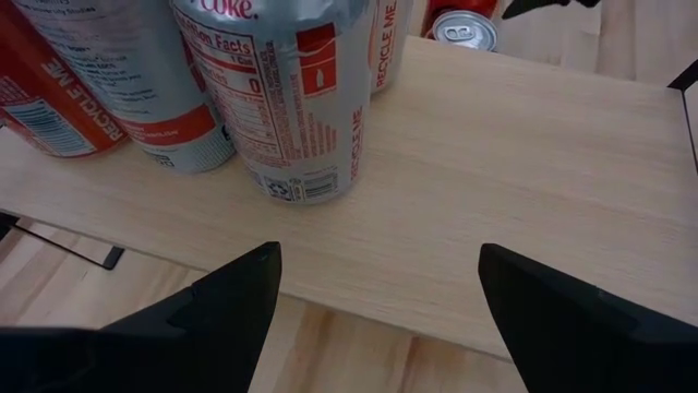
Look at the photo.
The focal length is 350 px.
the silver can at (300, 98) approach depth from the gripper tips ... 2.1 cm
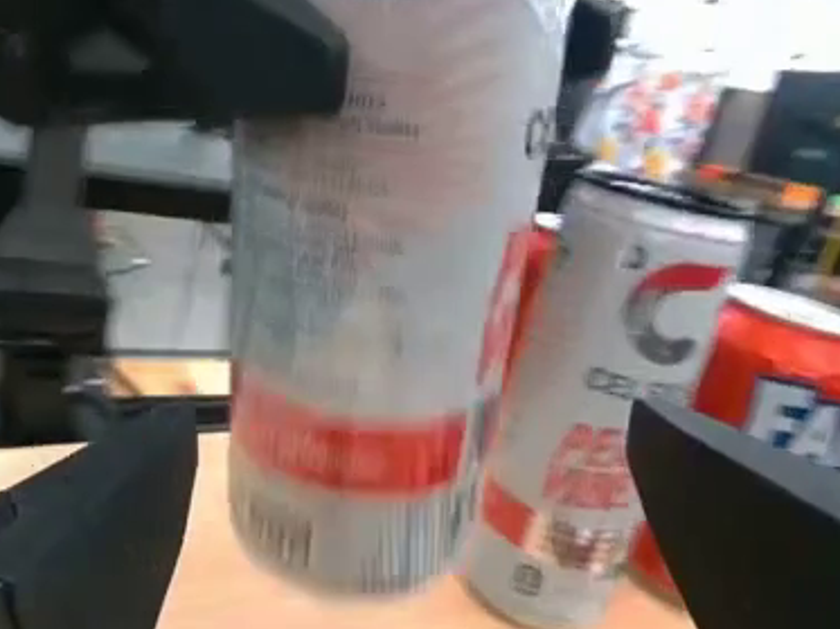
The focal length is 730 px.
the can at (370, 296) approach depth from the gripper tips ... 2.5 cm
